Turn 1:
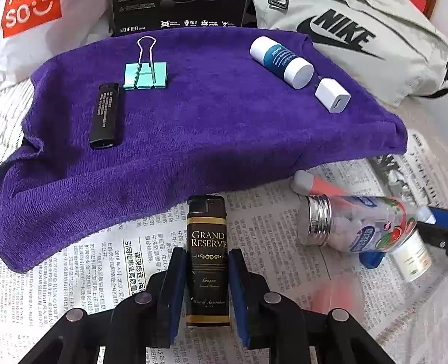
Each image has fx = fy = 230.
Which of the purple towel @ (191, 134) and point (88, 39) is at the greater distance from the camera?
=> point (88, 39)
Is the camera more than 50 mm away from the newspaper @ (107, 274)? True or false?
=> True.
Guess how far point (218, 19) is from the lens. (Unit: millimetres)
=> 304
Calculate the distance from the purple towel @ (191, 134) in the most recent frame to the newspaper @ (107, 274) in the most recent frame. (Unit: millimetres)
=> 115
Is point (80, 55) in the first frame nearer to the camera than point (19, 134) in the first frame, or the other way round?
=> point (19, 134) in the first frame
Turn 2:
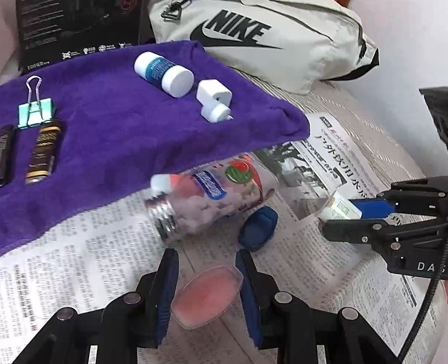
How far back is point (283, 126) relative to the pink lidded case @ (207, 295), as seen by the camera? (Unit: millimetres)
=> 125
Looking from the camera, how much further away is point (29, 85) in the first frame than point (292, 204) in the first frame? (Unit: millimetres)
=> 49
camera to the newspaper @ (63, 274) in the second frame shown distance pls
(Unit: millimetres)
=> 107
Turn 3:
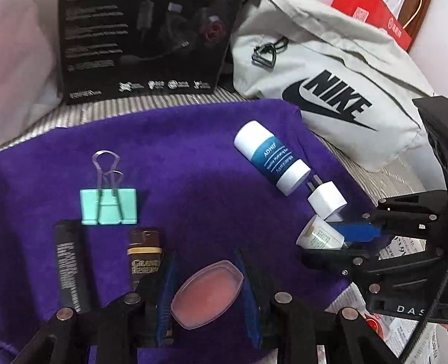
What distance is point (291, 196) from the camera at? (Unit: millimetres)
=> 220
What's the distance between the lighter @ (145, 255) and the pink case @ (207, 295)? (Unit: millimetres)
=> 57
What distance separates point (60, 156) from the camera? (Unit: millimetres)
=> 154
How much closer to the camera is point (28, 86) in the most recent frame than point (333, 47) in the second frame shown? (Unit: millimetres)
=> 124
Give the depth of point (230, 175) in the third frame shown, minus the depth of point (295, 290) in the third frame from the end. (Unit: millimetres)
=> 94
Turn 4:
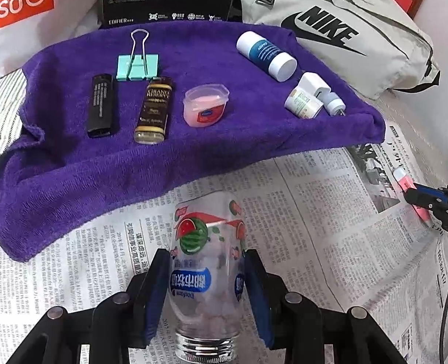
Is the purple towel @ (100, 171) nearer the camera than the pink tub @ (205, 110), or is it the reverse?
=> purple towel
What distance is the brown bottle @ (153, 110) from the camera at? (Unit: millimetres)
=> 166
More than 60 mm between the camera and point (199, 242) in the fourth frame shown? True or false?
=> True.
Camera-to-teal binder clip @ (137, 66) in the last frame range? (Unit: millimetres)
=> 193
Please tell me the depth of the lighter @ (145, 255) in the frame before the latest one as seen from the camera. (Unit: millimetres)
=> 134
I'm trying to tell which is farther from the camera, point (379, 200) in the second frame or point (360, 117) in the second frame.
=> point (360, 117) in the second frame
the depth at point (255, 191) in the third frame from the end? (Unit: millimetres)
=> 134
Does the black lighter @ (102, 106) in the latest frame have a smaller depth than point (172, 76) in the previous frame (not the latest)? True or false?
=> True.
